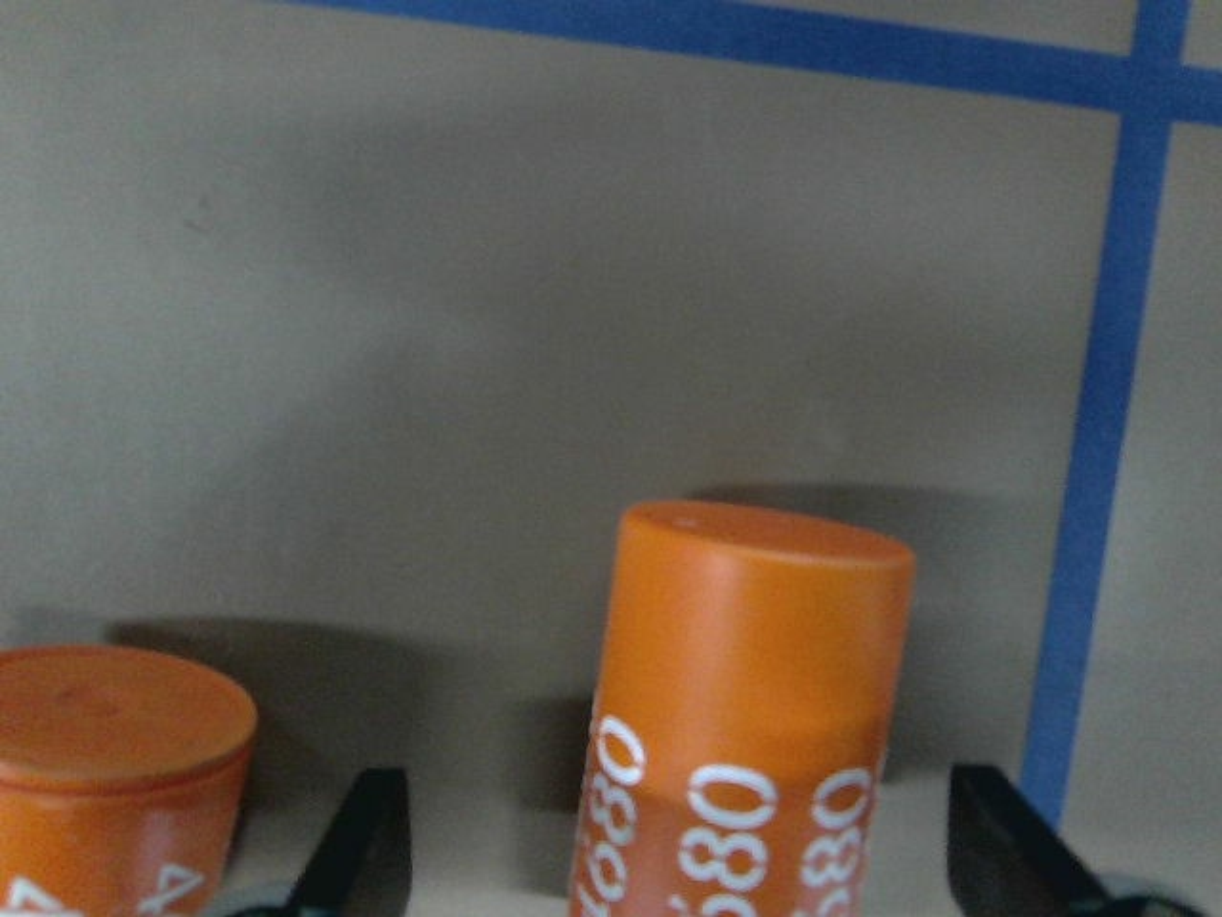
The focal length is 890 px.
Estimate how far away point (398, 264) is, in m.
0.15
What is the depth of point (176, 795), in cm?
12.4
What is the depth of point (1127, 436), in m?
0.17
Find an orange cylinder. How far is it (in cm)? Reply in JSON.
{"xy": [757, 621], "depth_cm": 11.6}
